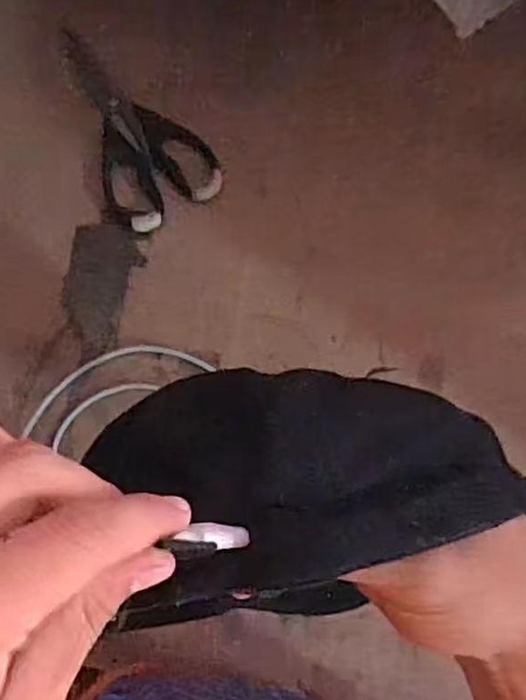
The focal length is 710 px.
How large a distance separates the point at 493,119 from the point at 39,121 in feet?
1.365

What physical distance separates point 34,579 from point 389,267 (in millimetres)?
540

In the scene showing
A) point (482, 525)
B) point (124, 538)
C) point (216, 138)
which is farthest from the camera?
point (216, 138)

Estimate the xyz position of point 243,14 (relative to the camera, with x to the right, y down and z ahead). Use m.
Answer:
(-0.021, -0.303, 0.687)

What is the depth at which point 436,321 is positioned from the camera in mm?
647

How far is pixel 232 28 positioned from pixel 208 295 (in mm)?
257

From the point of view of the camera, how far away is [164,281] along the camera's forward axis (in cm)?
61.3

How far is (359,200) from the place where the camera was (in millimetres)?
667

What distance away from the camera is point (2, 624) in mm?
150

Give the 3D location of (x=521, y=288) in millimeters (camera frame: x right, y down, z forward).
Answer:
(224, -51, 667)

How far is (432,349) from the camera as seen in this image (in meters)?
0.638

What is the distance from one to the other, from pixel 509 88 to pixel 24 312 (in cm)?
47.8

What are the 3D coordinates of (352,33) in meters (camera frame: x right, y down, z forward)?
(0.076, -0.277, 0.680)

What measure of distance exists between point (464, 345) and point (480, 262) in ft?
0.263

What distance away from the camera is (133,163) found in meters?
0.642

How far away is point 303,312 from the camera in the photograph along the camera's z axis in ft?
2.044

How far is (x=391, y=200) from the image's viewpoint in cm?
67.5

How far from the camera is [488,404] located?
0.629 meters

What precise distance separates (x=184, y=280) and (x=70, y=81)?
9.24 inches

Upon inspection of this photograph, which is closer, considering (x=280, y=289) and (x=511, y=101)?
(x=280, y=289)

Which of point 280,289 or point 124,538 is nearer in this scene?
point 124,538

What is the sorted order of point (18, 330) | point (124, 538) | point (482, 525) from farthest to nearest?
point (18, 330) > point (482, 525) > point (124, 538)

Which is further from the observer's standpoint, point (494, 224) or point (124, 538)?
point (494, 224)
